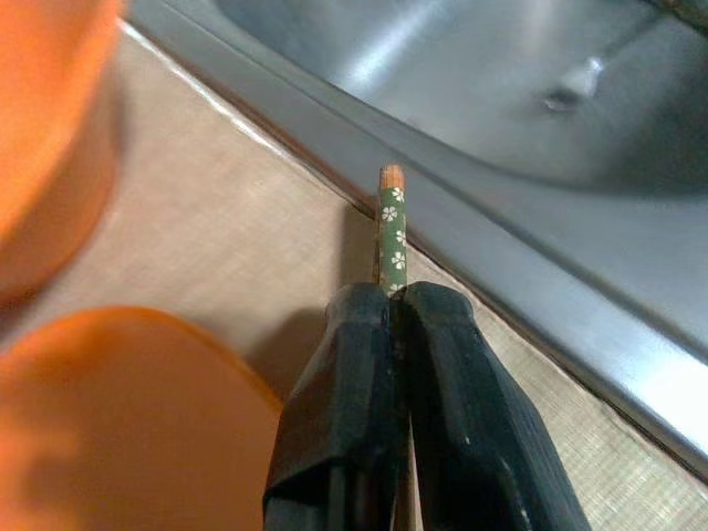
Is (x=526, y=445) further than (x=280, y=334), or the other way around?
(x=280, y=334)

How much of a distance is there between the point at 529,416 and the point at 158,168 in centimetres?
17.8

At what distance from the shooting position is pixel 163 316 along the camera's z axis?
146 mm

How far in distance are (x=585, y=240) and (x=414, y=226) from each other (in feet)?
0.152

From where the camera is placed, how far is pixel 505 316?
0.373 feet

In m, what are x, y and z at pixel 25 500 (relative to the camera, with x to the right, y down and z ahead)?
(-0.099, 0.070, 0.133)

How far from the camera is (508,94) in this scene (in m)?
0.371

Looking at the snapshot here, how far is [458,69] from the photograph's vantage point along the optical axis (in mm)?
398

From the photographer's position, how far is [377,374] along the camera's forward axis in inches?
2.63

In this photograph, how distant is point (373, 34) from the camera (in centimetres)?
41.3

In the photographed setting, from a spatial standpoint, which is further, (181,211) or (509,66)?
(509,66)

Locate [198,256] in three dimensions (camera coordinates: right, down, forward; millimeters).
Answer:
(-57, -4, 159)

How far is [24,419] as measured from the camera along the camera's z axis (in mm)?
146

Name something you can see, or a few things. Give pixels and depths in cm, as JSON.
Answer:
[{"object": "mat", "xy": [210, 245], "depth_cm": 16.0}]

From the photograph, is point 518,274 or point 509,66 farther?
point 509,66

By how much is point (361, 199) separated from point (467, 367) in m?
0.088

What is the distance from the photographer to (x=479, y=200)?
131mm

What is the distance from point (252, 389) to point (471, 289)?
65 millimetres
